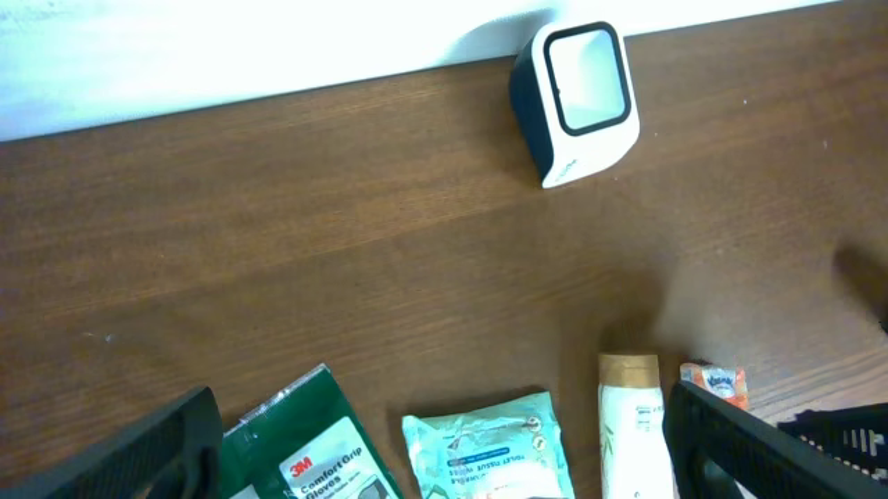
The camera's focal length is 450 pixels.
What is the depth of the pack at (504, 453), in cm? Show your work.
Physical span ≈ 12.1 cm
Edge pixels: (414, 470), (561, 444)
Span in pixels = √((561 − 414)² + (470 − 444)²) = 149 px
Depth = focal length × physical span / span in pixels = 450 × 12.1 / 149 = 36.5 cm
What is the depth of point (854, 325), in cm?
46.8
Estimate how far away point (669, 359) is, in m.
0.420
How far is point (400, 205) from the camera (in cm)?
39.9
